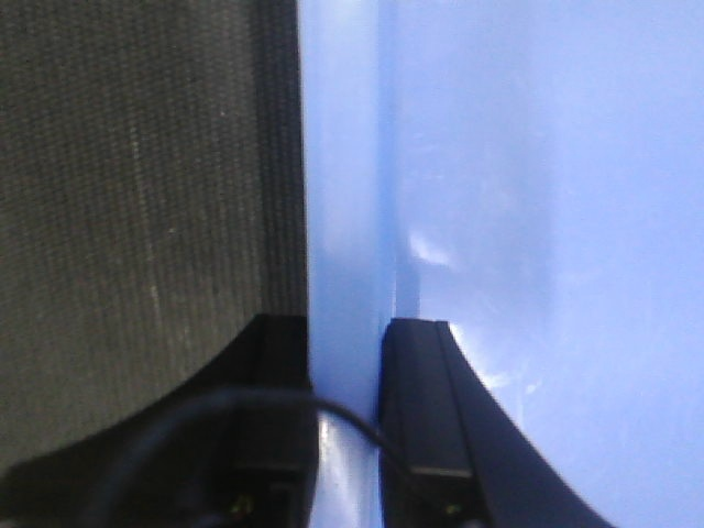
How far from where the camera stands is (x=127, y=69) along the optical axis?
0.131 metres

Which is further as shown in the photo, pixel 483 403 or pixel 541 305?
pixel 541 305

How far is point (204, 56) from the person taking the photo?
12.9 centimetres

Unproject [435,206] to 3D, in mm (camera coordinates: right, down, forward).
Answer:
(23, -8, 129)

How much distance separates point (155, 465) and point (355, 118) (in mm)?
69

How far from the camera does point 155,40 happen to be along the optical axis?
129 millimetres

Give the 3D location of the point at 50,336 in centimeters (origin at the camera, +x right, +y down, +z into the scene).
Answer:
(-7.6, 2.5, 14.5)

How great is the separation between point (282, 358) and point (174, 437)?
27 millimetres

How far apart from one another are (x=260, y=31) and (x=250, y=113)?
0.019m

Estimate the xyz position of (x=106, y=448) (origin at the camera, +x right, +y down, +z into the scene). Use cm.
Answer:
(-2.9, 2.6, 6.7)

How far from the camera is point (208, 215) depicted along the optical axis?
13.7 cm

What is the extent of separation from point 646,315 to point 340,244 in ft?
0.261

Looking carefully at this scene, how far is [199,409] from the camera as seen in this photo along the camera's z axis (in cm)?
7.7

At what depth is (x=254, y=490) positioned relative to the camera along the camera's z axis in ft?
0.240

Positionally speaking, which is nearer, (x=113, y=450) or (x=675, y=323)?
(x=113, y=450)

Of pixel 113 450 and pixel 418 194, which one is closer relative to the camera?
pixel 113 450

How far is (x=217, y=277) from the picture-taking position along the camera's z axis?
0.141 m

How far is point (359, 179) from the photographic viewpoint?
0.105m

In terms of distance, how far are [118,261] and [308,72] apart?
2.90 inches

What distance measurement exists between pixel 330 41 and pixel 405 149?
0.110 feet

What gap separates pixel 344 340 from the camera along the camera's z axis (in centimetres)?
9.7
